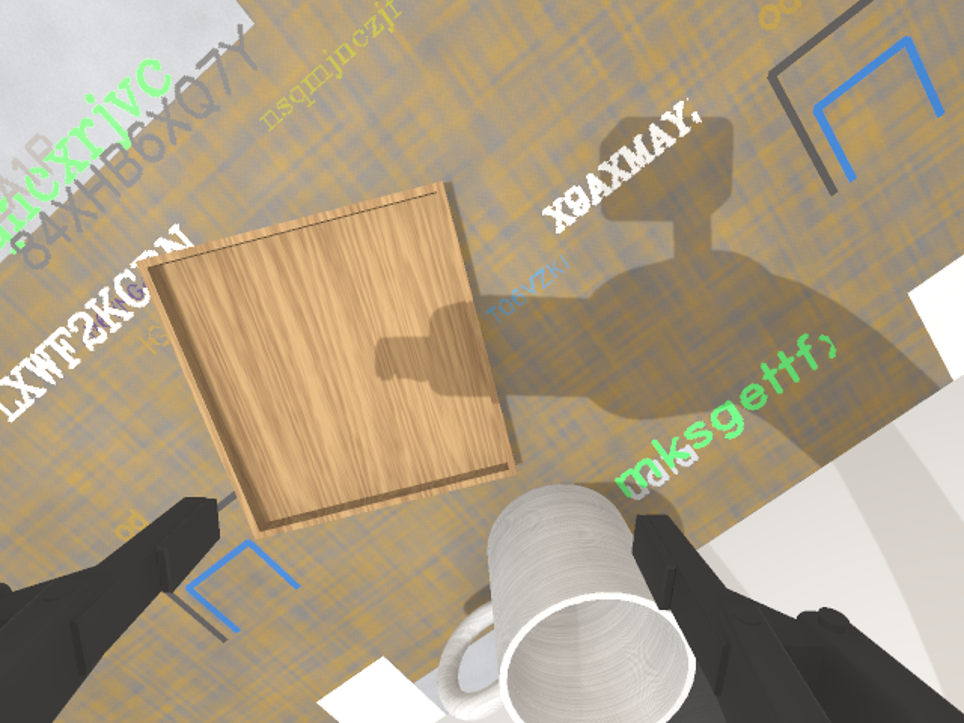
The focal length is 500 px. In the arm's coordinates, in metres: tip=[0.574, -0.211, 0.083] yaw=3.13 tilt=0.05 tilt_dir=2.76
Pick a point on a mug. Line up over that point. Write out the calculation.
Mug: at (576, 643)
Going straight down, the gripper lands at: (442, 380)
Gap right in the picture ≈ 0.071 m
Gap up in the picture ≈ -0.128 m
Picture right, in the arm's axes = (cos(yaw), sin(yaw)) = (cos(3.13), sin(3.13)) = (-1.000, 0.012)
Picture up, in the arm's axes = (-sin(yaw), cos(yaw)) = (-0.012, -1.000)
Move = gap right × picture right + gap up × picture up = 0.071 × (-1.000, 0.012) + (-0.128) × (-0.012, -1.000) = (-0.069, 0.129) m
New position = tip + move = (0.574, -0.211) + (-0.069, 0.129) = (0.505, -0.082) m
Distance to move = √((-0.069)² + 0.129²) = 0.146 m
Lined up before the move (within 0.02 m)? 0.146 ≥ 0.02, so no
